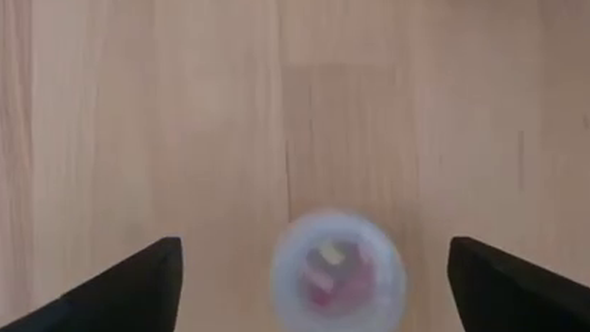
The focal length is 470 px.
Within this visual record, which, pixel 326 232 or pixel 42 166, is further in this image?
pixel 42 166

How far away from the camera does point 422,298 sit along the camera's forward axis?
15.9 centimetres

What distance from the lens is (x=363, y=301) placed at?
0.11 meters

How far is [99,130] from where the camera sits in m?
0.17

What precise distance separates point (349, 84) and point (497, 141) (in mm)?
55

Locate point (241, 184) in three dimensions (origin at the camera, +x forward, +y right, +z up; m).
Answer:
(0.166, -0.019, -0.007)

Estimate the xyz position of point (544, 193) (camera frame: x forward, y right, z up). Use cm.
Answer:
(16.1, 8.6, -0.9)

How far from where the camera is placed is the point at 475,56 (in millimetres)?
167

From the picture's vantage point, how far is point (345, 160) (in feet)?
0.54

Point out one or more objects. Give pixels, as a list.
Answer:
- small clear bottle [338,280]

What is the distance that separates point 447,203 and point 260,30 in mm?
90

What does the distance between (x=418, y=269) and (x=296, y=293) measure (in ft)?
0.23

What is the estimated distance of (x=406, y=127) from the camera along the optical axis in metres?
0.17

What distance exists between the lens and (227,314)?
16.1 centimetres

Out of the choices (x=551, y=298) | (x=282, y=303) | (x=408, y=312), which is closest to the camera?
(x=551, y=298)

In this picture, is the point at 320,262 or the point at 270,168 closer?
the point at 320,262

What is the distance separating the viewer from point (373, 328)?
10.6cm

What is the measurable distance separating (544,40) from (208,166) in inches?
4.97
